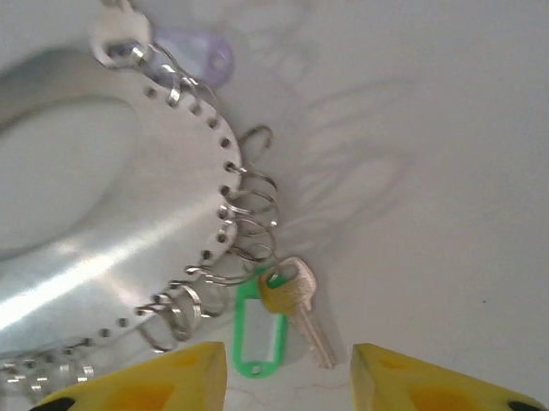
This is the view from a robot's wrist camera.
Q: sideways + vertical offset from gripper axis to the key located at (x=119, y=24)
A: 7.0cm to the left, then 7.9cm up
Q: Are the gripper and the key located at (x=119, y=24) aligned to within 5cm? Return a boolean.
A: False
